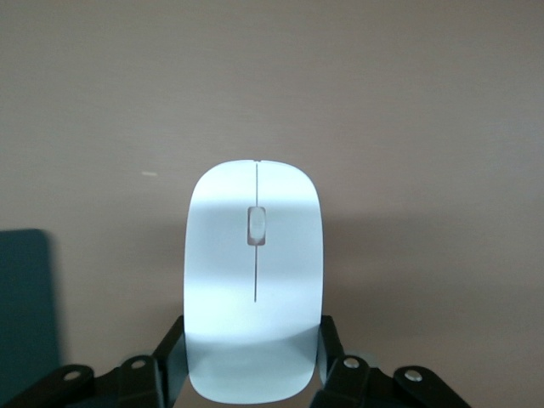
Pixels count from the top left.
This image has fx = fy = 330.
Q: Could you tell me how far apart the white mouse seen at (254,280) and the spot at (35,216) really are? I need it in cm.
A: about 17.8 centimetres
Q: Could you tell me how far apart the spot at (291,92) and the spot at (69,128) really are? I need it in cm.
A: about 15.2 centimetres
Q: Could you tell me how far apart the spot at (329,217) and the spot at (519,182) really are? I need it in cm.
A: about 14.5 centimetres
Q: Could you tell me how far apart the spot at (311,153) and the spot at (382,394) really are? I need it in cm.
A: about 16.0 centimetres
